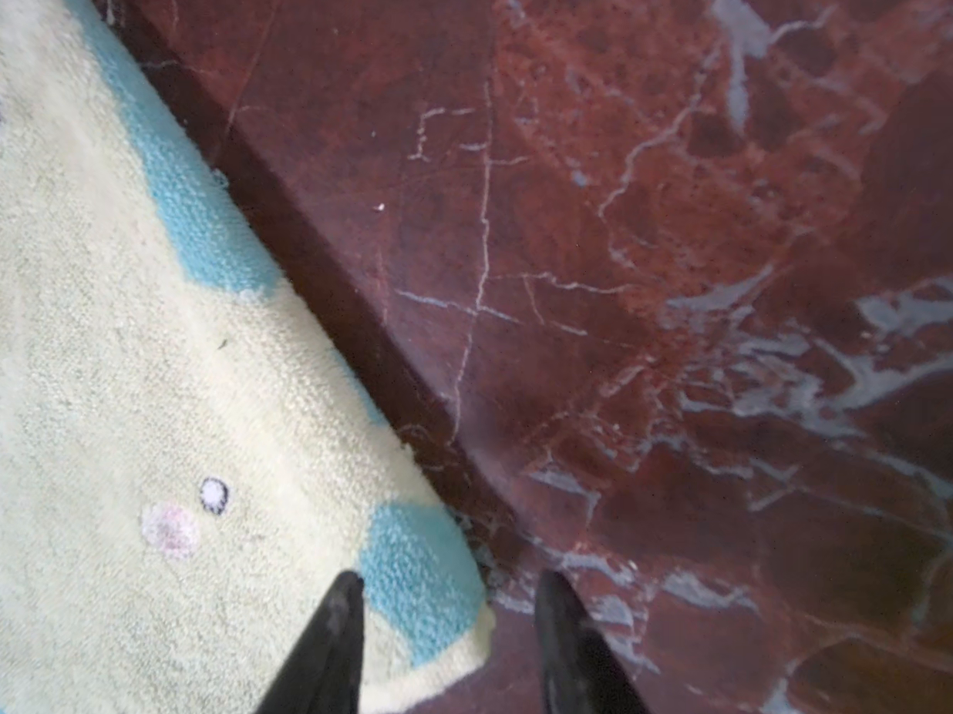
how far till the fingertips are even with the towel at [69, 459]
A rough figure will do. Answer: That'd be 5 cm.
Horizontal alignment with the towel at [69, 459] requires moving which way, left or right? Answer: Left, as far as I can tell.
